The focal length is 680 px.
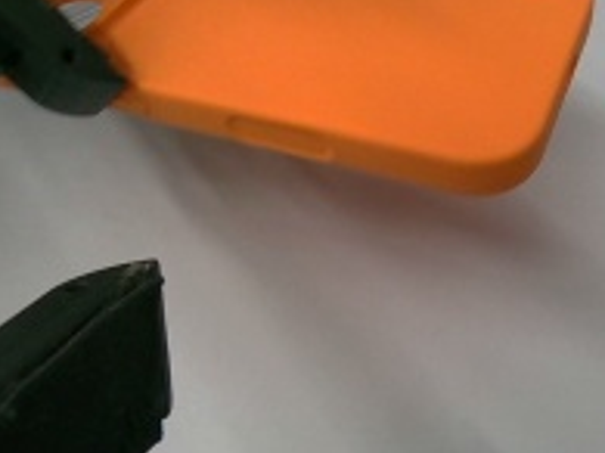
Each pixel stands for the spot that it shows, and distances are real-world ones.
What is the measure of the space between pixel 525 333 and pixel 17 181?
7.38 inches

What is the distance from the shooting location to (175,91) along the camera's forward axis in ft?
0.49

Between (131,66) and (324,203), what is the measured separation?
8.0 cm

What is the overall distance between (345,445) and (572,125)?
126 millimetres

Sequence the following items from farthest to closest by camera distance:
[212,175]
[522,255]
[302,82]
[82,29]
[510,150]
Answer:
[212,175], [522,255], [82,29], [302,82], [510,150]

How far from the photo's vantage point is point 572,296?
0.18m

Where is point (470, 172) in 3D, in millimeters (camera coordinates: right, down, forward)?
(32, -10, 123)

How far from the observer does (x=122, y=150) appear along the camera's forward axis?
258mm

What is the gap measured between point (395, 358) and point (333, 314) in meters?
0.02

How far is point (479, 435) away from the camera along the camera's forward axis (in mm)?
161

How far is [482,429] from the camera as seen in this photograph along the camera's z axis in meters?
0.16

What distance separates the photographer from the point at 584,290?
0.578 ft

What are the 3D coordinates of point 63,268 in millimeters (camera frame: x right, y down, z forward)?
(-74, 13, 230)

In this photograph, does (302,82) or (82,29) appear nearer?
(302,82)

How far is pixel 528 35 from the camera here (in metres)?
0.14

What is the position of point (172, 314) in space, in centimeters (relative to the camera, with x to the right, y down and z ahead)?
(-3.7, 2.6, 20.9)

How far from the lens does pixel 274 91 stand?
145mm

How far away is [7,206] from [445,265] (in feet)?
0.51

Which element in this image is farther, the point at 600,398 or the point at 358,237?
the point at 358,237

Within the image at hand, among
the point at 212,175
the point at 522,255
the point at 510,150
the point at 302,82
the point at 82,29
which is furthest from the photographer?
the point at 212,175

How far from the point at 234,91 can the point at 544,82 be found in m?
0.07

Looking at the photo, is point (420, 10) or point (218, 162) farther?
point (218, 162)

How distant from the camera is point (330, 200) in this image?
0.22 meters
